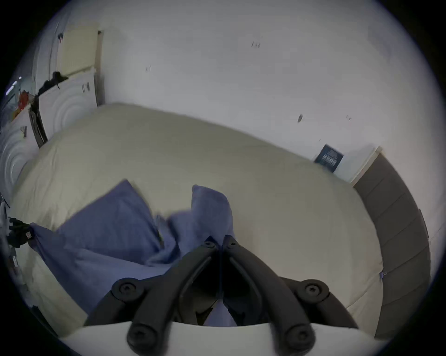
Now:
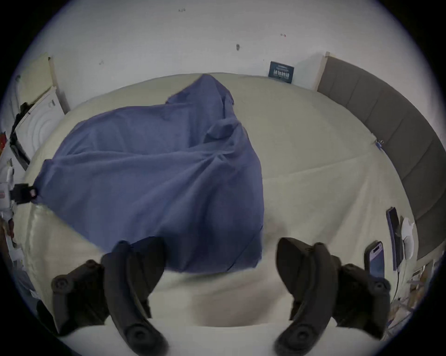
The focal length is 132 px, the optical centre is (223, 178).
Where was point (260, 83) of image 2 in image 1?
[311, 185]
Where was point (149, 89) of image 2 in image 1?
[190, 151]
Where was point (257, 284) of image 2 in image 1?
out of view
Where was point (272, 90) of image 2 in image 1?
[320, 206]
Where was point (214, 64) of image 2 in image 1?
[268, 130]
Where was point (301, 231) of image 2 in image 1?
out of view
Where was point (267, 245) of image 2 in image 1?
out of view
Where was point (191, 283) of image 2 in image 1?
out of view
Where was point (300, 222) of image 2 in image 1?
out of view
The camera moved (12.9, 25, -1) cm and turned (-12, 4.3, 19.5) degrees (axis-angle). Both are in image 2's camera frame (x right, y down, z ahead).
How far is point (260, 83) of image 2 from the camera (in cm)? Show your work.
In image 1: (311, 185)
Lens distortion: too large to triangulate
Estimated depth ≈ 48.3 cm
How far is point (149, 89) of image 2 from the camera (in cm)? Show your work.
In image 1: (190, 151)
Lens distortion: too large to triangulate
Estimated depth ≈ 42.8 cm
